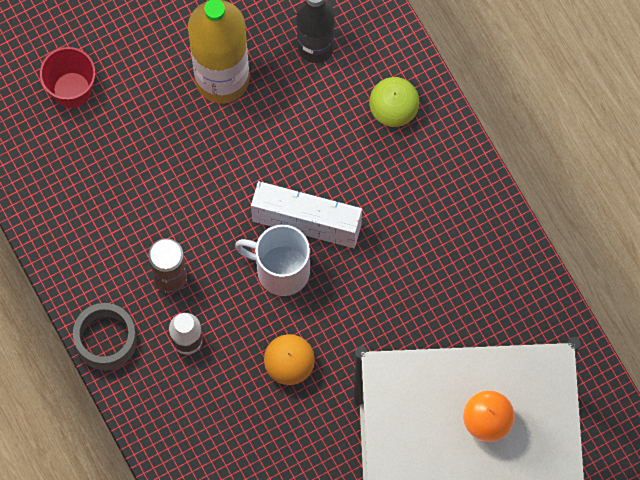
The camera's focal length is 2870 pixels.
[INFO] the mug @ (280, 259) → the box @ (307, 214) length (feet): 0.3
[INFO] measured depth of the box @ (307, 214) (feet): 14.7
[INFO] Euclidean distance the spot at (258, 351) to the bottle @ (219, 51) (feet): 1.6
[INFO] depth at the mug @ (280, 259) (feet): 14.9
[INFO] the spot at (34, 326) vs the bottle @ (219, 51) farther: spot at (34, 326)
